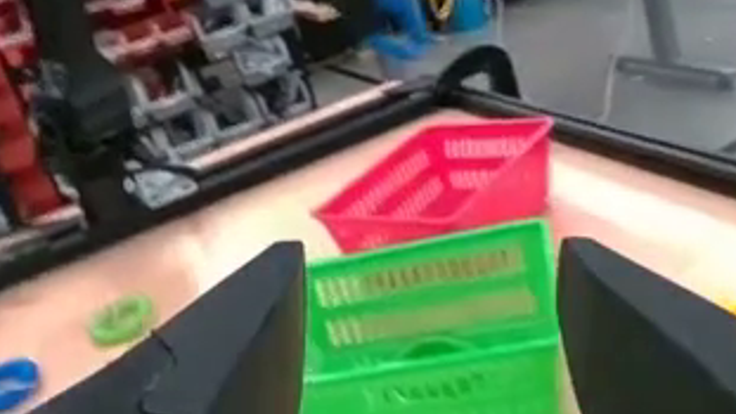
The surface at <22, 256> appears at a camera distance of 0.70m.
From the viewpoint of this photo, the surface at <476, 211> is 0.48m away.
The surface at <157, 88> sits 2.32m from the camera.
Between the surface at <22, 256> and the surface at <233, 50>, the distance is 1.69m.
